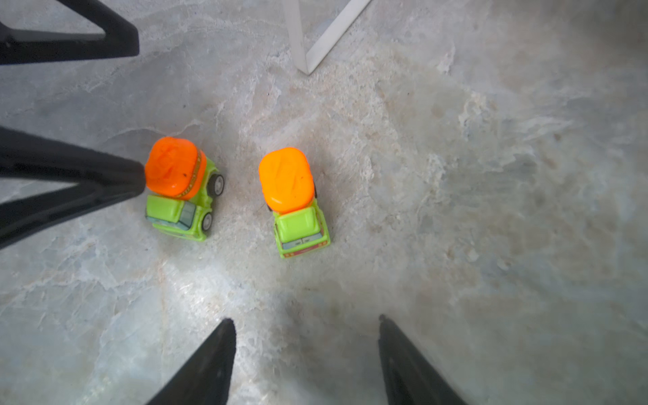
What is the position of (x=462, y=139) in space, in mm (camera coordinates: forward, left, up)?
(143, -98, 37)

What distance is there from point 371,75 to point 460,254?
0.400 ft

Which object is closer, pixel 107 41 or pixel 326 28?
pixel 107 41

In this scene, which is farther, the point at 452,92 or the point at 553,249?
the point at 452,92

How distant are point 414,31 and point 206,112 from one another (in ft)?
0.521

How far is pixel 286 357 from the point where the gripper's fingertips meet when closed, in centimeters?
4.4

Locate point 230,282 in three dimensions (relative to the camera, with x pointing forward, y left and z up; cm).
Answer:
(13.6, 4.5, -4.5)

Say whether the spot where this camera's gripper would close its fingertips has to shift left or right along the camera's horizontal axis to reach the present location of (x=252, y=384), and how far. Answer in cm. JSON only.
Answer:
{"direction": "left", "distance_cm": 2.8}

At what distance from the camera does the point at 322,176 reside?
146mm

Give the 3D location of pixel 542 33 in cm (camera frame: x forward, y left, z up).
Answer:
(15.5, -16.0, 10.6)

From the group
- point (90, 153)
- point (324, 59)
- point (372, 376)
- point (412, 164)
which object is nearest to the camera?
point (90, 153)

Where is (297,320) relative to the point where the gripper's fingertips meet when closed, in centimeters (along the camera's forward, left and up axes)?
(3.4, 0.4, -1.2)

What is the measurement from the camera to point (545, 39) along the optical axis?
15.3cm

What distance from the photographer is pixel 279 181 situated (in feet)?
0.355

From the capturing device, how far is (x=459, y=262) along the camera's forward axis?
0.129 m

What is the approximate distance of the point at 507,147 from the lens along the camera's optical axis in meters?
0.140

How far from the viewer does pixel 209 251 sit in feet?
0.463

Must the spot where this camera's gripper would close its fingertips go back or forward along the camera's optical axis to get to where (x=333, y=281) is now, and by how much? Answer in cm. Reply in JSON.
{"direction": "forward", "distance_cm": 3.7}

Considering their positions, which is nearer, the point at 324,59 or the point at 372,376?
the point at 372,376

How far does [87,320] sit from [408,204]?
205 millimetres

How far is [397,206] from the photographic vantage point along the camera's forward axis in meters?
0.138

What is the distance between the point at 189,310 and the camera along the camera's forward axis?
5.29 inches

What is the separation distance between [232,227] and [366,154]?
96 millimetres

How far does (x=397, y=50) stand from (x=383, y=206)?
0.349 ft

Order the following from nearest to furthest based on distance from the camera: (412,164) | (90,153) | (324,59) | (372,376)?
(90,153) → (372,376) → (412,164) → (324,59)

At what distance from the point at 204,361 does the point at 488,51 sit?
0.227 metres

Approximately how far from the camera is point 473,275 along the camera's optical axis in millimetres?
127
